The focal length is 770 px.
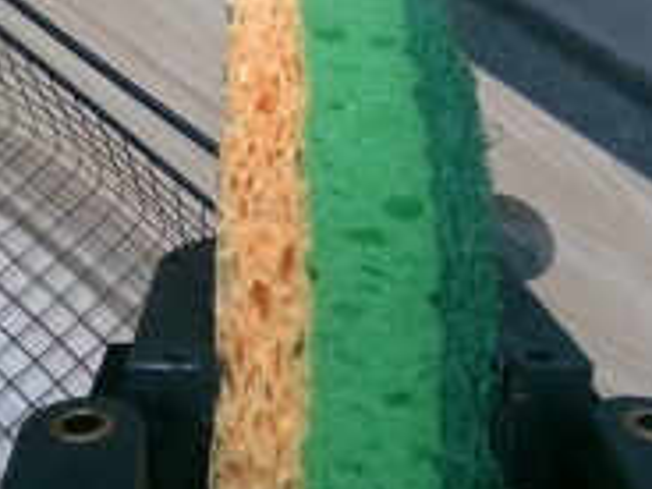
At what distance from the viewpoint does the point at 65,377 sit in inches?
11.64

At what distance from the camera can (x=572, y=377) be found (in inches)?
3.08

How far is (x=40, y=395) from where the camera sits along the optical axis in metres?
0.29

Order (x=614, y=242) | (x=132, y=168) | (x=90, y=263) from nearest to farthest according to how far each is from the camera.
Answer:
(x=90, y=263), (x=132, y=168), (x=614, y=242)

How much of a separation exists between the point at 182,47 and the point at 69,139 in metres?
0.08

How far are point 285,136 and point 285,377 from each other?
0.92 inches

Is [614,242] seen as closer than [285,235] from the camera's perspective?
No

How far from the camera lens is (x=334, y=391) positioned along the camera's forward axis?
0.07 meters

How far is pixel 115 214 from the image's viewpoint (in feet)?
1.10

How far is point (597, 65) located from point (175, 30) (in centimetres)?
110.6

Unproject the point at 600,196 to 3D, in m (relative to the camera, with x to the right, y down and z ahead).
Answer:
(0.136, -0.024, 0.399)

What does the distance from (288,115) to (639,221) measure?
0.36 meters

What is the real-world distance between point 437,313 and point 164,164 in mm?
207

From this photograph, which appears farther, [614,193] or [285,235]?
[614,193]

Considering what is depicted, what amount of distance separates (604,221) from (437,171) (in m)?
0.34

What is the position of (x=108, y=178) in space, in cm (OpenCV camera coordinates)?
(-10.0, -3.0, 34.4)

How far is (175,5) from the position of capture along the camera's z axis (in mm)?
407

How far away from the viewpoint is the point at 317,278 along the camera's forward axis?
0.07 meters

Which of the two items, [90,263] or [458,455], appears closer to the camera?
[458,455]

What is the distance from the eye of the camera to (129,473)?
0.206ft

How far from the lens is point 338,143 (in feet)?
0.24

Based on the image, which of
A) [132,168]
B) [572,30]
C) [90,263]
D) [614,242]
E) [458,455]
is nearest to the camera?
[458,455]

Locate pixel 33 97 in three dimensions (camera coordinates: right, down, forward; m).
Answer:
(-0.139, -0.070, 0.355)
